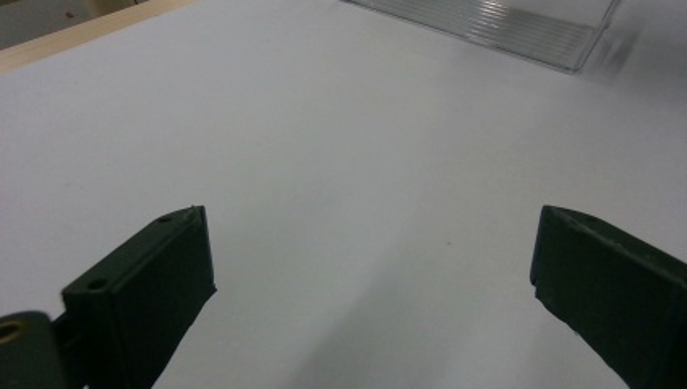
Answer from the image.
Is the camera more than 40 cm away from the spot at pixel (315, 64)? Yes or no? no
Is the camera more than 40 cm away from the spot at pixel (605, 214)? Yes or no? no
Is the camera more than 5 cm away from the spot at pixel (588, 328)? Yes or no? yes
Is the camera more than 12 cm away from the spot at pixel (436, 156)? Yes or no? yes
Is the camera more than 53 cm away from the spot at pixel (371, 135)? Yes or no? no
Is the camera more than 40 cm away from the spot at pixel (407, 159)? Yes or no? no
